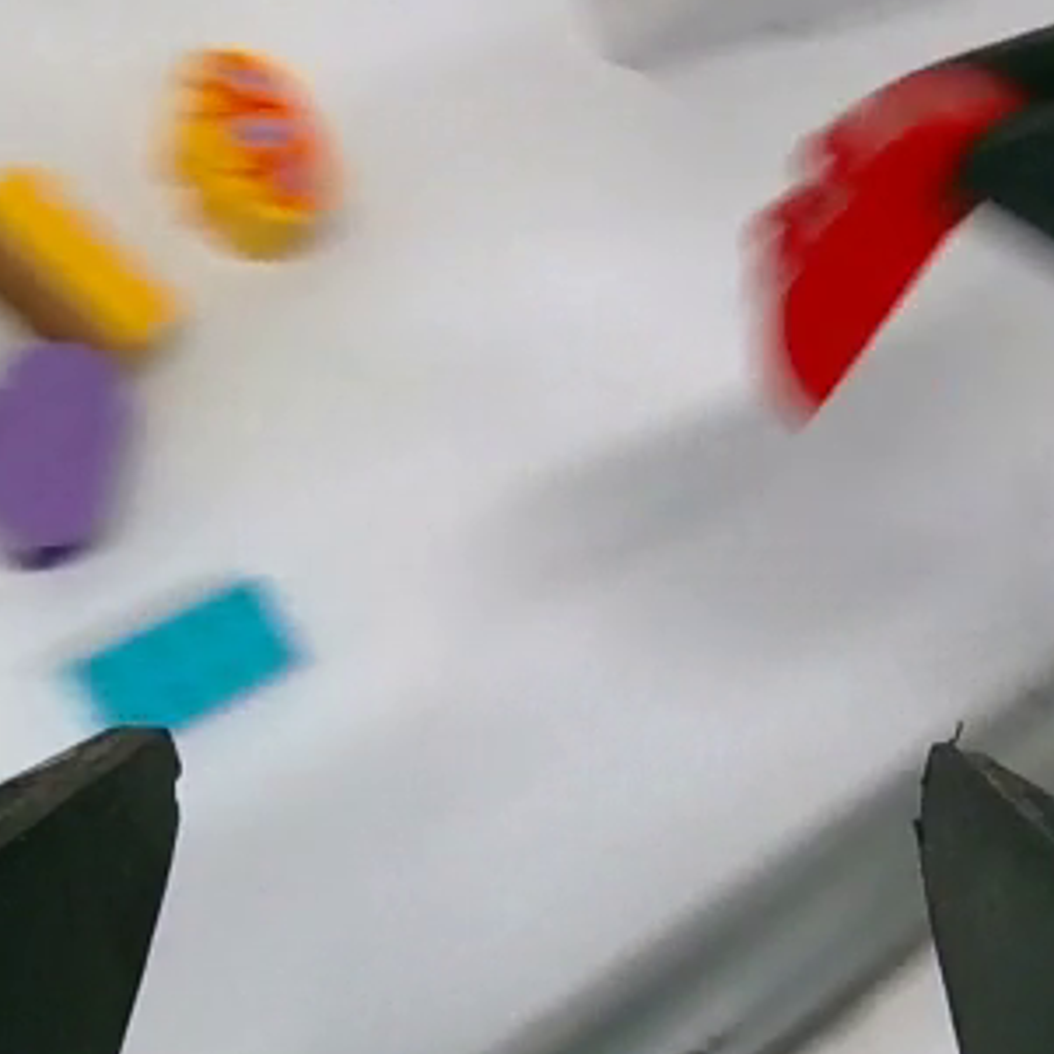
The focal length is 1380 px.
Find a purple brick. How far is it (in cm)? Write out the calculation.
Pixel: (47, 453)
Endpoints: (20, 561), (74, 343)
Span in pixels = √((74 − 20)² + (561 − 343)²) = 225 px
Physical span ≈ 6.7 cm
Distance = focal length × physical span ÷ span in pixels = 1380 × 6.7 ÷ 225 = 41.1 cm
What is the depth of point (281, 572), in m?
0.452
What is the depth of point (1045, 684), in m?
0.608
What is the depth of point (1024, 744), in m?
0.601
